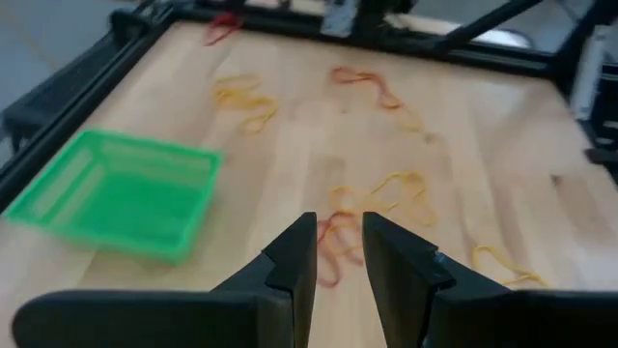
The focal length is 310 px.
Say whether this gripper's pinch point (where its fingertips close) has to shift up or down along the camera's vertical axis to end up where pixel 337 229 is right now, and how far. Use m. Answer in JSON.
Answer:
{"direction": "down", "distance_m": 0.038}

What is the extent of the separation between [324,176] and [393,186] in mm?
86

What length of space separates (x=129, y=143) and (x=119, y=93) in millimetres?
177

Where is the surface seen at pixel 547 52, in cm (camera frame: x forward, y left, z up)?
(58.7, -44.6, 23.6)

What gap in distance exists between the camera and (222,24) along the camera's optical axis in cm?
58.7

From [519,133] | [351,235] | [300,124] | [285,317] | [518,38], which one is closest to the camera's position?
[285,317]

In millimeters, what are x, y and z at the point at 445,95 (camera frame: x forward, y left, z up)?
(521, -224, 137)

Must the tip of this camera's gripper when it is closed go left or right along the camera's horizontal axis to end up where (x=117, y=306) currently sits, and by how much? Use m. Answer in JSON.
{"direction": "left", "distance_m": 0.032}

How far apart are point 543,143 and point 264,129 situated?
41.7 centimetres

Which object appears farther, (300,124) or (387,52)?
(387,52)

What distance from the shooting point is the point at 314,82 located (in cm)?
50.6

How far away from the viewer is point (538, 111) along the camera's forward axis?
1.698 feet

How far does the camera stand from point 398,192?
0.38 meters

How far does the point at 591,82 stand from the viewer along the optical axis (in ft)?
1.67

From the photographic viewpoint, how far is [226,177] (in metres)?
0.37

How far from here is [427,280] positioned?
6.2 cm

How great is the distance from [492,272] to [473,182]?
12.3cm

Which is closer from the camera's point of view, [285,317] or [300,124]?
[285,317]

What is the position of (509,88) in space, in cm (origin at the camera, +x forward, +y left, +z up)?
(55.3, -35.3, 15.8)

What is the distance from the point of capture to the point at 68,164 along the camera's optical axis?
1.001ft

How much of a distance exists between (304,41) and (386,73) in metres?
0.17

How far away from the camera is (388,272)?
8.1cm

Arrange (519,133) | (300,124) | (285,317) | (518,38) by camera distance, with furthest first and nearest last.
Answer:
(518,38) > (519,133) > (300,124) > (285,317)

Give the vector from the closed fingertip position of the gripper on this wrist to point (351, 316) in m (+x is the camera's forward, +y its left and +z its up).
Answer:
(0.178, -0.027, -0.109)

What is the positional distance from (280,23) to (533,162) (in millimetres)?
481

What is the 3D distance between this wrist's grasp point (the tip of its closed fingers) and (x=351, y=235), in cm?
23.7
